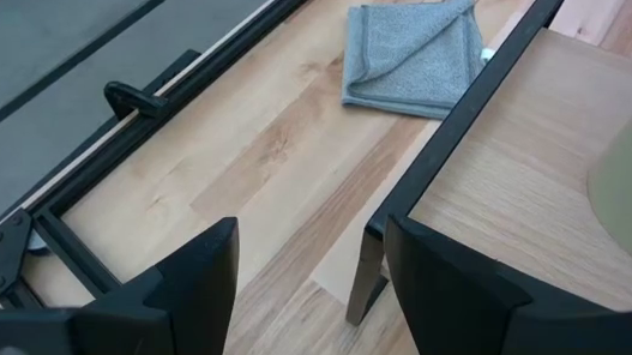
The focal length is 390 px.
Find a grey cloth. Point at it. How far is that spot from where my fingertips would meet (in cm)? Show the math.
Where the fingertips would meet: at (309, 232), depth ≈ 11.0 cm
Grey cloth: at (415, 42), depth ≈ 43.6 cm
Ahead = object depth − fingertip depth = 43.6 − 11.0 = 32.6 cm
Right of the fingertips ≈ 15.0 cm
Down from the fingertips ≈ -15.7 cm
Total distance = √(ahead² + right² + down²) = √(32.6² + 15.0² + (-15.7)²) = 39.2 cm
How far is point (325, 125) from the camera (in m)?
0.41
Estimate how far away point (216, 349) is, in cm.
8.2
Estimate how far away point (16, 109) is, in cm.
165.5
